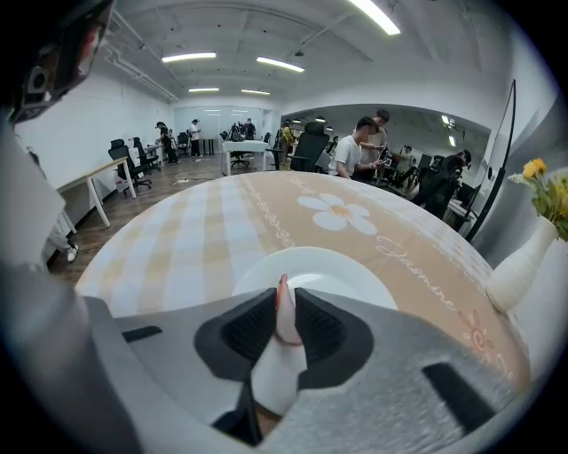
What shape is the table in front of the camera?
Round
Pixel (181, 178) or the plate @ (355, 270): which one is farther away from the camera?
Pixel (181, 178).
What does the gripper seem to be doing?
Holding a small item over a plate
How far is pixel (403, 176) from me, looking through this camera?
3.05 meters.
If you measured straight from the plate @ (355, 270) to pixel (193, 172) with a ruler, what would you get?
3.96 meters.
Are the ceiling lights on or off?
On
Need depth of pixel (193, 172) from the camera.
2.94 meters.
